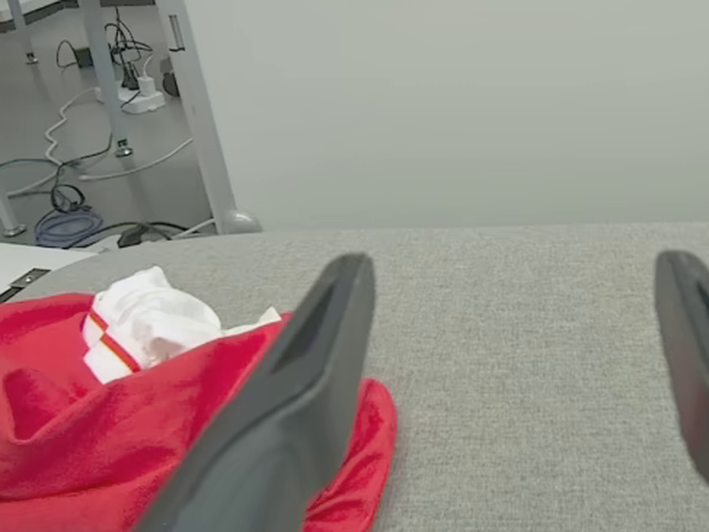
[request] Say the depth of the surface at <63, 6>.
[1] 2.05 m
[2] 5.13 m
[3] 1.29 m
[4] 3.24 m
[reply] 4
[request] Say the depth of the surface at <597, 63>.
[1] 0.32 m
[2] 0.17 m
[3] 0.62 m
[reply] 3
[request] Say the depth of the surface at <121, 416>.
[1] 0.07 m
[2] 0.13 m
[3] 0.24 m
[4] 0.04 m
[reply] 3
[request] Say the depth of the surface at <519, 86>.
[1] 0.30 m
[2] 0.65 m
[3] 1.40 m
[reply] 2
[request] Say the depth of the surface at <201, 378>.
[1] 0.27 m
[2] 0.41 m
[3] 0.63 m
[reply] 1
[request] Say the depth of the surface at <134, 389>.
[1] 0.12 m
[2] 0.24 m
[3] 0.06 m
[4] 0.03 m
[reply] 2
